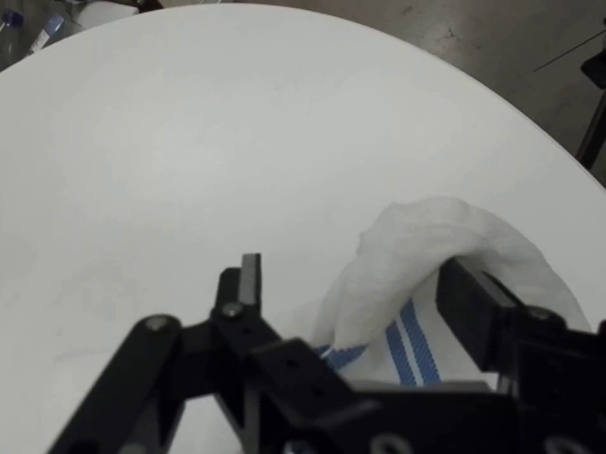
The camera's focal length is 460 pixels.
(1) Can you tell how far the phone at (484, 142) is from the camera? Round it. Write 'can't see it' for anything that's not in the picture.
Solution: can't see it
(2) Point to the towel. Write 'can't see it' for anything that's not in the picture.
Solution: (428, 234)
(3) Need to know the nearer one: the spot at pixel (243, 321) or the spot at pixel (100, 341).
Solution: the spot at pixel (243, 321)
